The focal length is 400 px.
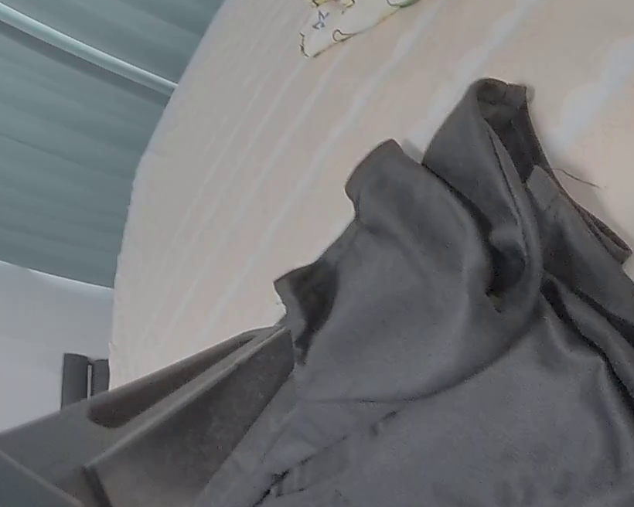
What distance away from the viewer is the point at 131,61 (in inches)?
60.41

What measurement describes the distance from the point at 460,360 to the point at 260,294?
0.809 ft

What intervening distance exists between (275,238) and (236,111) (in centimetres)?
29.7

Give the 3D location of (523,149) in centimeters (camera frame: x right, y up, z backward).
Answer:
(9.2, 4.4, -16.1)

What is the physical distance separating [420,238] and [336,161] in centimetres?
13.1

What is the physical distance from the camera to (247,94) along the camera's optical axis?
0.56 m

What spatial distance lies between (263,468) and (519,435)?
9.40 inches

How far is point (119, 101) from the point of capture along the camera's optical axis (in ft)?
5.48

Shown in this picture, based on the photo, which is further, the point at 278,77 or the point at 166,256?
the point at 166,256

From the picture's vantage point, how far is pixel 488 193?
0.536 ft

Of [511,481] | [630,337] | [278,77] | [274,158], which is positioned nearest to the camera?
[630,337]

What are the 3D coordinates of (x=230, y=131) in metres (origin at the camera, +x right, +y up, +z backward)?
(-0.132, 0.171, -0.591)

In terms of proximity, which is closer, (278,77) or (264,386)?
(264,386)

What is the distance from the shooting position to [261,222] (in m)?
0.41

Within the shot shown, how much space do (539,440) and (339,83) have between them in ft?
0.99

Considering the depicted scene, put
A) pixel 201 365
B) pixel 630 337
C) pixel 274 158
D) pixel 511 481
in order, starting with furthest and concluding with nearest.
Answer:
pixel 274 158 → pixel 511 481 → pixel 630 337 → pixel 201 365

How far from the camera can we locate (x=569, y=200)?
0.426 feet

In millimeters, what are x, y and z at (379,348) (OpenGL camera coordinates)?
(31, -51, -218)

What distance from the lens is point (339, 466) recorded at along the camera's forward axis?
0.25 metres

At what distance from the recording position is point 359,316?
242mm

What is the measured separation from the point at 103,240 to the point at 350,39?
234.6 cm

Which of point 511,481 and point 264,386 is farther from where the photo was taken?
point 511,481

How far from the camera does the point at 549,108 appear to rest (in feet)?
0.51
